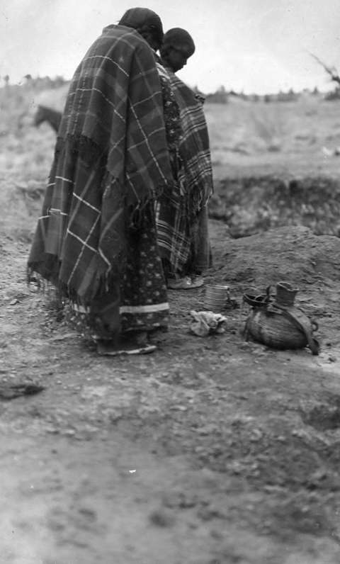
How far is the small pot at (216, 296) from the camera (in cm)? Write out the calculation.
Opposite edges: (216, 284), (216, 312)
Actual size ≈ 19.8 cm
Apparent size = 312 - 284 = 28 px
Focal length ≈ 570 px
Depth = focal length · actual size / apparent size = 570 · 19.8 / 28 = 403.1 cm
